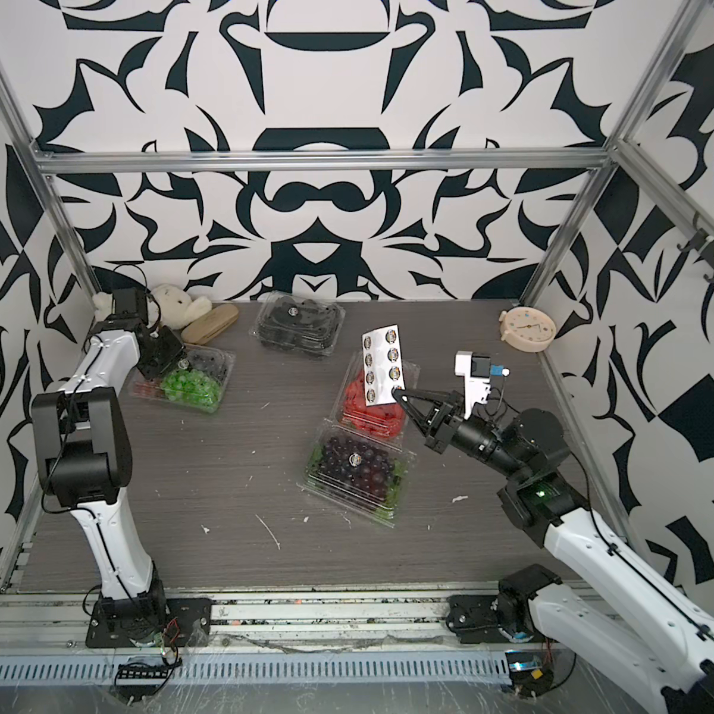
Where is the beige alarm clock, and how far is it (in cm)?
(523, 328), 114.0 cm
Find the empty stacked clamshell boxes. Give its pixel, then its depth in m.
(287, 318), 1.090 m
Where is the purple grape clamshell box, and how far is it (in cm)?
(368, 476), 84.2 cm
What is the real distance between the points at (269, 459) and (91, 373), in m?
0.464
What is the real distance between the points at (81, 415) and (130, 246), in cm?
68.4
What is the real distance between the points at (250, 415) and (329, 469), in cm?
24.4
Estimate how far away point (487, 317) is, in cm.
119.6
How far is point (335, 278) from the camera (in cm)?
121.8
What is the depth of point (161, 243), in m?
1.130
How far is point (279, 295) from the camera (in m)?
1.129
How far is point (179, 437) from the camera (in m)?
0.980
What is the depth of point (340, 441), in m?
0.897
